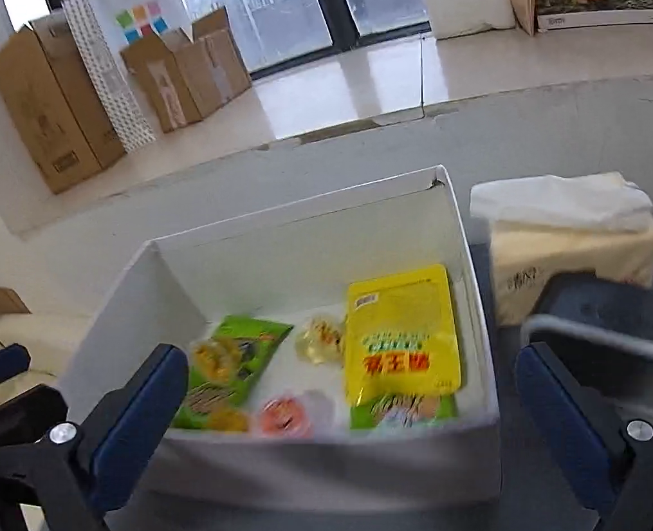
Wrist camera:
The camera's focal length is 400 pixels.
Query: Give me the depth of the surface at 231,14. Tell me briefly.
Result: 33 inches from the camera.
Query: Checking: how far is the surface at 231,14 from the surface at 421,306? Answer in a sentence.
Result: My estimate is 36 inches.
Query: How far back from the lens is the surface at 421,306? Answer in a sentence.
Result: The surface at 421,306 sits about 12 inches away.
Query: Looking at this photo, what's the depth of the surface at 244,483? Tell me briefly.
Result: 8 inches or so.
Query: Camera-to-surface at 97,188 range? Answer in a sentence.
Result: The surface at 97,188 sits about 25 inches away.
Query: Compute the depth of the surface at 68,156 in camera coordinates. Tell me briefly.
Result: Looks like 29 inches.
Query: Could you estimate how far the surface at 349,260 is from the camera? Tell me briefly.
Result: Roughly 13 inches from the viewpoint.
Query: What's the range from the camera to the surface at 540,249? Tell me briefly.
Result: 9 inches, roughly.
